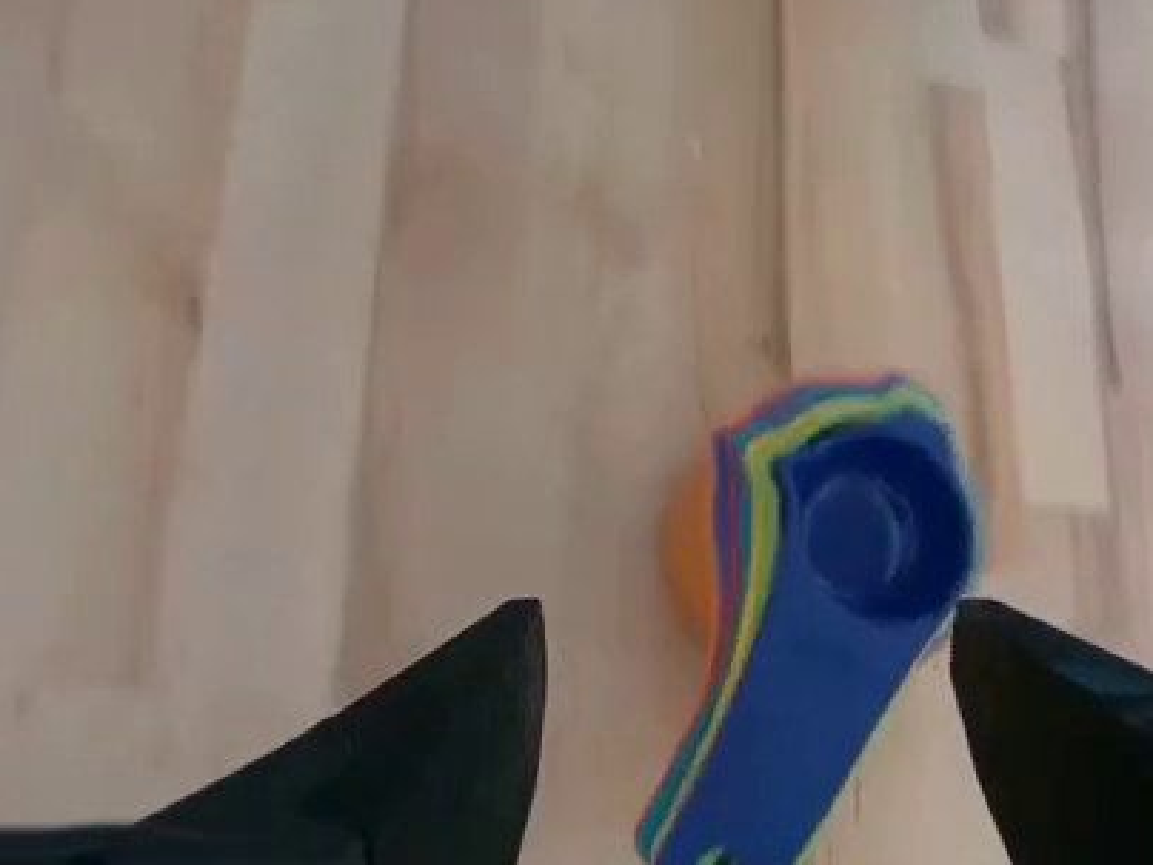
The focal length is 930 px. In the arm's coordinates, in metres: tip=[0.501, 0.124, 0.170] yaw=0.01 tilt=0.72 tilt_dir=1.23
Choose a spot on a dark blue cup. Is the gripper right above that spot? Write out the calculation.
Dark blue cup: at (866, 523)
Spot straight below the gripper: (535, 707)
Error right in the picture ≈ 0.075 m
Error up in the picture ≈ 0.045 m
Picture right, in the arm's axes = (cos(yaw), sin(yaw)) = (cos(0.01), sin(0.01)) = (1.000, 0.010)
Picture up, in the arm's axes = (-sin(yaw), cos(yaw)) = (-0.010, 1.000)
Move = error right × picture right + error up × picture up = 0.075 × (1.000, 0.010) + 0.045 × (-0.010, 1.000) = (0.075, 0.046) m
Goal = tip + move = (0.501, 0.124) + (0.075, 0.046) = (0.576, 0.170) m
Distance to move = √(0.075² + 0.046²) = 0.088 m
Lined up (within 0.02 m)? 0.088 ≥ 0.02, so no
